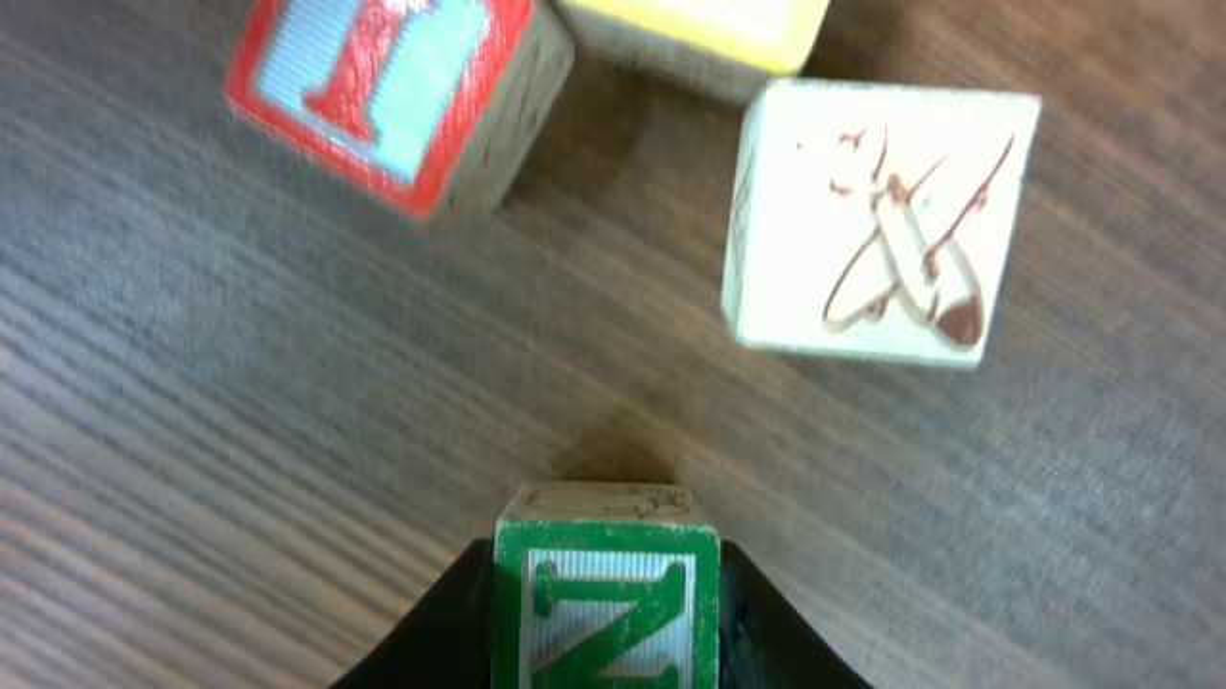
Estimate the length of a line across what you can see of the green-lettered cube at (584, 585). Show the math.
True size ≈ 2.8 cm
Endpoints: (495, 585), (717, 585)
Size in the image = 717 − 495 = 222 px
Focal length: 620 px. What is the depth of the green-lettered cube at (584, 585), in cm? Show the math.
Depth = focal length × true size / size in the image = 620 × 2.8 / 222 = 7.8 cm
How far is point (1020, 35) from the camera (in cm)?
9.1
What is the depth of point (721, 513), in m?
0.12
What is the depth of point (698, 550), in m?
0.08
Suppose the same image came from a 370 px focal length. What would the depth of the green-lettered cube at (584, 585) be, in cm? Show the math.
Depth = focal length × true size / size in the image = 370 × 2.8 / 222 = 4.7 cm
